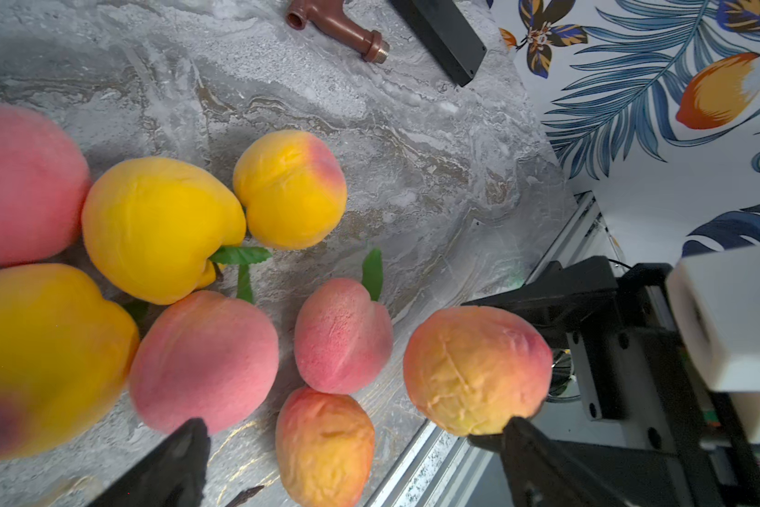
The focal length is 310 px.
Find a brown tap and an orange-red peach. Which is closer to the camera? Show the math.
Brown tap: pixel (351, 37), depth ≈ 30.6 cm
Orange-red peach: pixel (323, 426), depth ≈ 19.9 cm
Compare the depths: 19.9 < 30.6
Closer to the camera: orange-red peach
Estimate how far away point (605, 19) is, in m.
0.450
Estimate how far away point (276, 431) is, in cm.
21.3
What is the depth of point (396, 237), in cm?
31.7
